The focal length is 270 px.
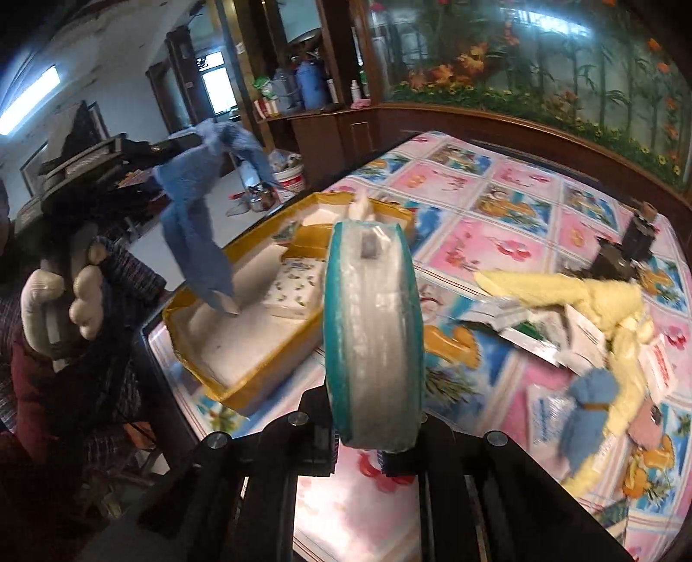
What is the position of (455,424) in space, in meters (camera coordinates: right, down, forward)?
(0.083, 0.102, 0.186)

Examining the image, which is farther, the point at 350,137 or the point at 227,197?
the point at 227,197

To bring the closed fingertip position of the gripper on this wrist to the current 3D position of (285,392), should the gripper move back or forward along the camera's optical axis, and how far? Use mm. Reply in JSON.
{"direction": "forward", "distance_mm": 101}

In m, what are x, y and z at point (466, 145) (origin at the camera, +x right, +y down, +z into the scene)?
(0.283, -0.379, 0.543)

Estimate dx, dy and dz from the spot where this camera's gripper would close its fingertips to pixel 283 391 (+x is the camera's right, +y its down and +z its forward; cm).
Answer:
(-6.6, 5.1, 10.2)

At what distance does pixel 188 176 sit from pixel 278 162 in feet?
6.34

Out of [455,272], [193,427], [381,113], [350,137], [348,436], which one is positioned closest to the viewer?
[348,436]

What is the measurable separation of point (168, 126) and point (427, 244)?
16.620 ft

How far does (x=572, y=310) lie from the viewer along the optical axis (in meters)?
0.19

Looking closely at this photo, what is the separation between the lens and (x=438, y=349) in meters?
0.23

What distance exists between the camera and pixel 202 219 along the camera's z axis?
7.38 inches

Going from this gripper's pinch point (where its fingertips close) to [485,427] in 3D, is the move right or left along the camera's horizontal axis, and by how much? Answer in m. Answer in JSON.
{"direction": "right", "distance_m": 0.107}

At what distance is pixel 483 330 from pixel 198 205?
11.02 inches

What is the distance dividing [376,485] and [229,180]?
11.886ft

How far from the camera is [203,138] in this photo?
6.10 inches

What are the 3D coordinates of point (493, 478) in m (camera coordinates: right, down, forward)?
(0.038, 0.049, 0.052)

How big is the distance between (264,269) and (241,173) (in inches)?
125.74

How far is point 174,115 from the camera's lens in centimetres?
287.0

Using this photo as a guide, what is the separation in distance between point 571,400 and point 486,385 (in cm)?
8.8

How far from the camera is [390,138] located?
1355mm

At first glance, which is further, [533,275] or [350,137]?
[350,137]

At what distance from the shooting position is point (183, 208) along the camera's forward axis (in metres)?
0.17

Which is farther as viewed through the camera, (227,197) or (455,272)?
(227,197)

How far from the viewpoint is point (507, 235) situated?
31.8 cm

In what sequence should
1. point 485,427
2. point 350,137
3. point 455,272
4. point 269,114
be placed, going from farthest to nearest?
1. point 269,114
2. point 350,137
3. point 455,272
4. point 485,427

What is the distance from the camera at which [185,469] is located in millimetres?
51

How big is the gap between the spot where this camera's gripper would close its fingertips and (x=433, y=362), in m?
0.12
